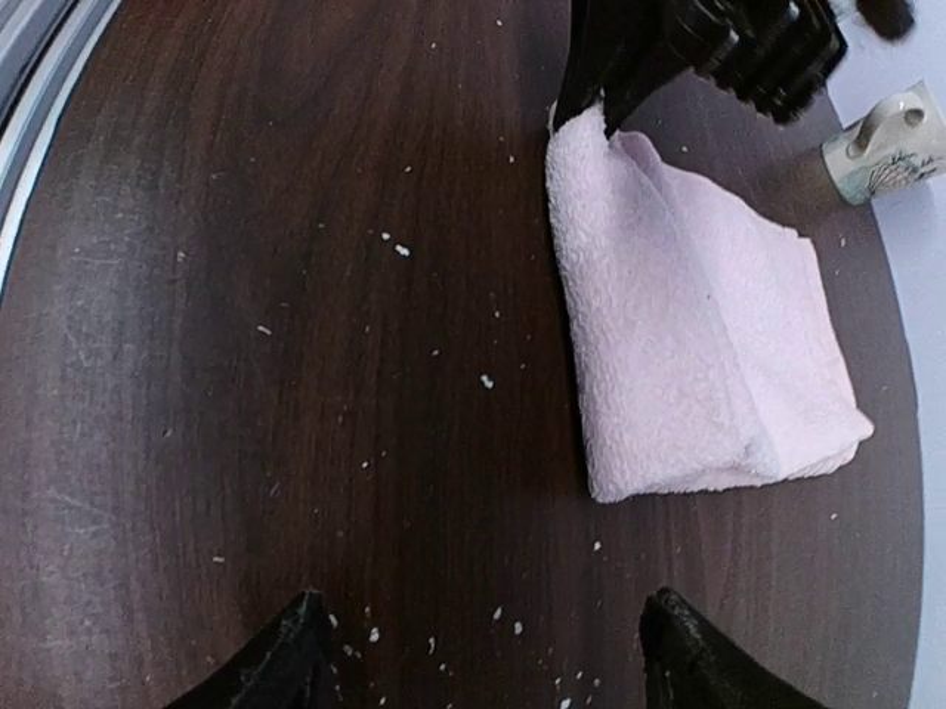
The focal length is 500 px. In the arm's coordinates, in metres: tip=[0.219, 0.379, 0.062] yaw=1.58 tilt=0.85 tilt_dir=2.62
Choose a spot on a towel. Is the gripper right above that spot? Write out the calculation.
Towel: pixel (714, 383)
Spot straight below the gripper: (403, 584)
Offset right in the picture ≈ 0.084 m
Offset up in the picture ≈ 0.058 m
Picture right, in the arm's axes = (cos(yaw), sin(yaw)) = (cos(1.58), sin(1.58)) = (-0.009, 1.000)
Picture up, in the arm's axes = (-sin(yaw), cos(yaw)) = (-1.000, -0.009)
Move = offset right × picture right + offset up × picture up = 0.084 × (-0.009, 1.000) + 0.058 × (-1.000, -0.009) = (-0.059, 0.083) m
New position = tip + move = (0.219, 0.379) + (-0.059, 0.083) = (0.160, 0.462) m
Length of the move = √((-0.059)² + 0.083²) = 0.102 m
Lined up (within 0.02 m)? 0.102 ≥ 0.02, so no
